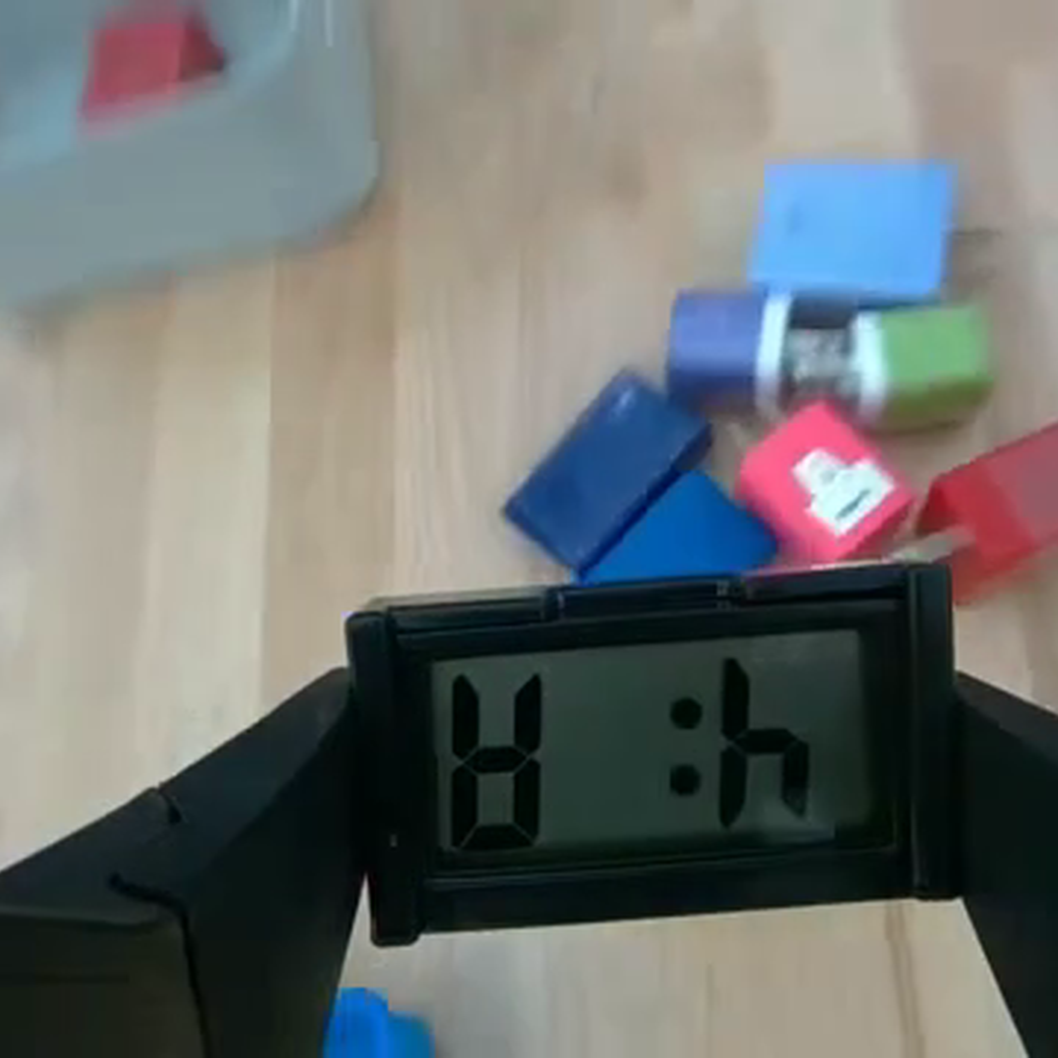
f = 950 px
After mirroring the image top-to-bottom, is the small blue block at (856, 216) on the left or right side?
Right

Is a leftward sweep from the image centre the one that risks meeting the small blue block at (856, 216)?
No

